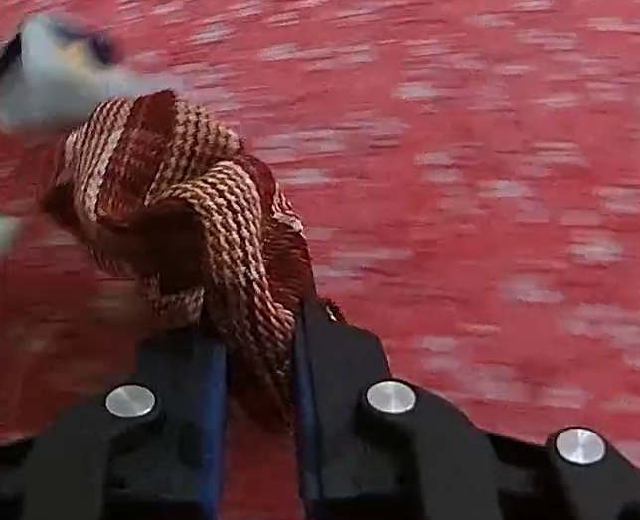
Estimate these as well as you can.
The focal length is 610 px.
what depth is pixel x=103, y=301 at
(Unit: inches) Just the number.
6.8

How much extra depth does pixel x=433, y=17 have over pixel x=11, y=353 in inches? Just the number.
3.1

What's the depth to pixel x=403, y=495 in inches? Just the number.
2.8

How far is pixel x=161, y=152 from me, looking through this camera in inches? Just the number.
4.5

